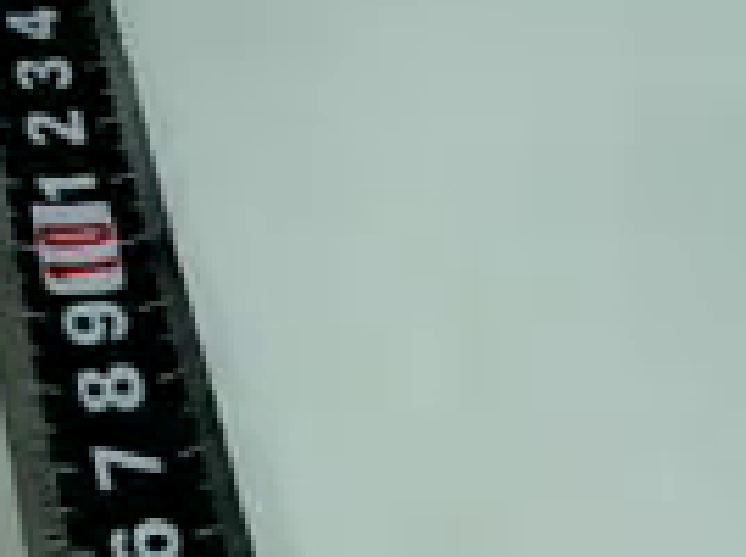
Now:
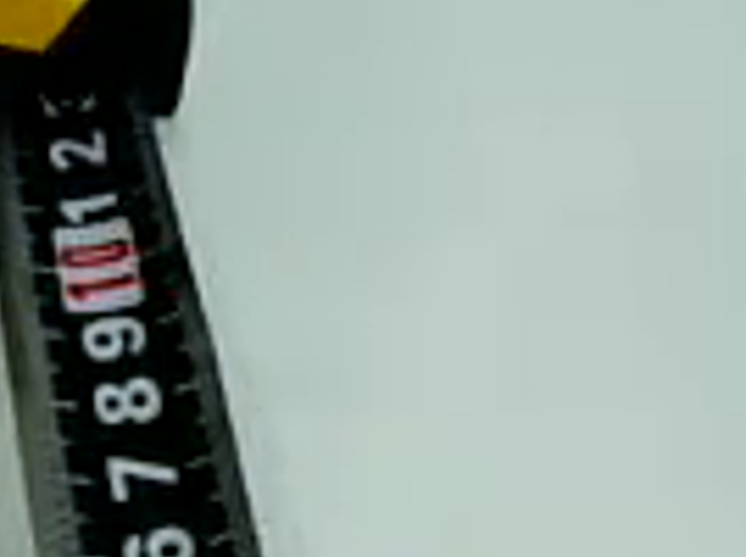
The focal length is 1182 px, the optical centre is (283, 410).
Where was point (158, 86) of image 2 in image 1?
out of view
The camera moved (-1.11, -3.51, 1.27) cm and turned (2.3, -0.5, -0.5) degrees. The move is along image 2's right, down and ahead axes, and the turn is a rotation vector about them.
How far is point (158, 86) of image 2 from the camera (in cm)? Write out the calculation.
Match in image 1: out of view, so can't triangulate
Estimated depth ≈ 16.3 cm
